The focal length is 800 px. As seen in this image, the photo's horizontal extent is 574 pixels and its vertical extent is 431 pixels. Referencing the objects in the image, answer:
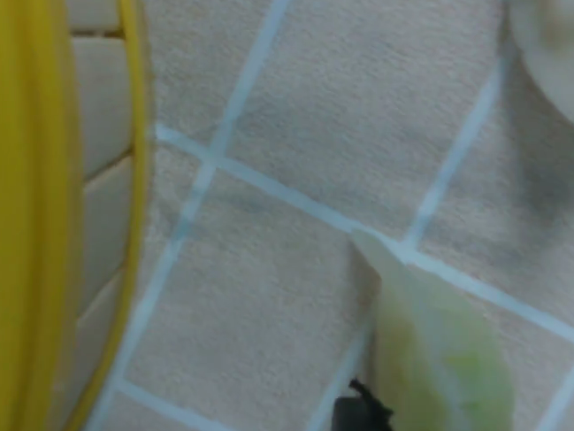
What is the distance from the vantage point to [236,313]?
0.160 meters

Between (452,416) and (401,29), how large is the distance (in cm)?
7.4

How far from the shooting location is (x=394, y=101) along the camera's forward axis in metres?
0.156

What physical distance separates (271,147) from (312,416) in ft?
0.183

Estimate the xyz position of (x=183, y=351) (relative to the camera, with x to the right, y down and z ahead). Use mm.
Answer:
(-21, 28, 161)

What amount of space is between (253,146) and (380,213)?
1.11 inches

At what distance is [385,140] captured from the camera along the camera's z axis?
15.7cm

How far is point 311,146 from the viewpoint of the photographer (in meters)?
0.156

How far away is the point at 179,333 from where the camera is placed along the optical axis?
0.160 metres

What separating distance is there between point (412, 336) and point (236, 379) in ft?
0.121

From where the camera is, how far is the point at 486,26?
6.08 inches

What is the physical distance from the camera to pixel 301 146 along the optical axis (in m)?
0.156

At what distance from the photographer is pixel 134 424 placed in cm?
16.3

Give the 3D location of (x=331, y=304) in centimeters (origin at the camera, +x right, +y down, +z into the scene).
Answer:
(0.9, 1.8, 16.0)

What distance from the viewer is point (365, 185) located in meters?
0.158

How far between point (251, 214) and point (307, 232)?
1.2 centimetres

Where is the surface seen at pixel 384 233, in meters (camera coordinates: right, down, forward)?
(0.019, 0.004, 0.159)

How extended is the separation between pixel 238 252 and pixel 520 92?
6.2 cm
